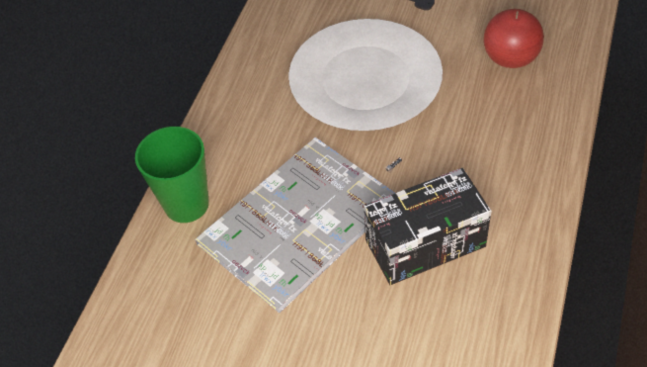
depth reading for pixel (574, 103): 116.0 cm
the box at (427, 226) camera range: 96.9 cm
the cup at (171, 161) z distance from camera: 108.1 cm
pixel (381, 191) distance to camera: 108.0 cm
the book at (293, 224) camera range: 105.9 cm
